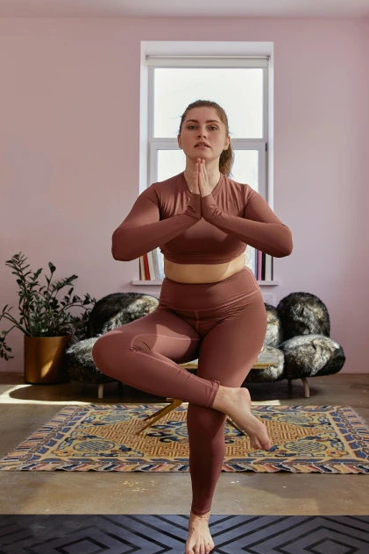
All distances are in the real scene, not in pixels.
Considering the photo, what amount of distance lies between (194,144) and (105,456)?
1702 millimetres

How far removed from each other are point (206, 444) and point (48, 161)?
4419 millimetres

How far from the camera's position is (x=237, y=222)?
1887mm

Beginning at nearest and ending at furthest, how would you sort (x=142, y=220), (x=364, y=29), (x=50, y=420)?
(x=142, y=220)
(x=50, y=420)
(x=364, y=29)

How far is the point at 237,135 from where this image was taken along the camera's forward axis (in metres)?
6.08

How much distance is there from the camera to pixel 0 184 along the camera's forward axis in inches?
229

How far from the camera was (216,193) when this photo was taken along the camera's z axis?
2.11 meters

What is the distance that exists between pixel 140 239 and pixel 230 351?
0.45 meters

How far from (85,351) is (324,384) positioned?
1.98m

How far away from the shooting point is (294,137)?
5.69 m

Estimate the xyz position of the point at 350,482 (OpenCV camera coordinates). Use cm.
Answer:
(71, 88, 260)

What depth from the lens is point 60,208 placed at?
576 cm

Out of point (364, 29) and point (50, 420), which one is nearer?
point (50, 420)

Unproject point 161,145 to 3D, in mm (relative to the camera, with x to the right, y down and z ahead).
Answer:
(-223, -1291, 6060)

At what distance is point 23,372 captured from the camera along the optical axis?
5.79 m

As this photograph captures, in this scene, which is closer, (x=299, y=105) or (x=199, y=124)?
(x=199, y=124)

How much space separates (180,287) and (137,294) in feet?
10.5

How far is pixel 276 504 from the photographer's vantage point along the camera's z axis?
2342 millimetres

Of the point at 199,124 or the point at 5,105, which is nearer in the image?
the point at 199,124

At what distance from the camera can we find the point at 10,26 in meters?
5.80

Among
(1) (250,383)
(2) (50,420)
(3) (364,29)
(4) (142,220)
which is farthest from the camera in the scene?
(3) (364,29)

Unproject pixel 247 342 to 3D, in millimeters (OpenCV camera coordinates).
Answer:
(206, 213, 1985)

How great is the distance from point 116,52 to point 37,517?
4629mm
